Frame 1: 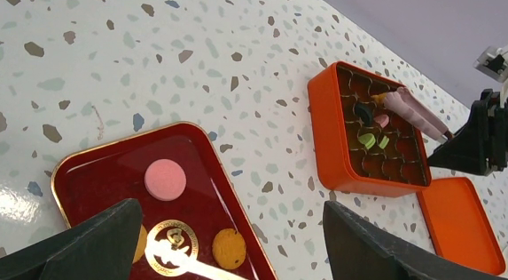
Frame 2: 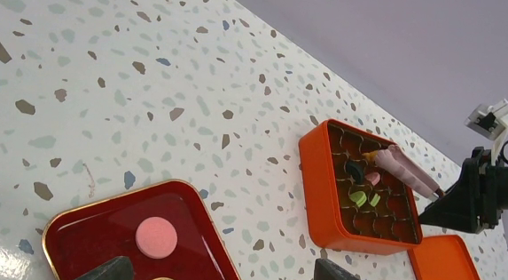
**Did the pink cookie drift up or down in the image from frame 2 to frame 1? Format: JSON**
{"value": "up"}

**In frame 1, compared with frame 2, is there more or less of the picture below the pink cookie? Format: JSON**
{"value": "more"}

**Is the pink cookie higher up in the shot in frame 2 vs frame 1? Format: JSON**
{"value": "no"}

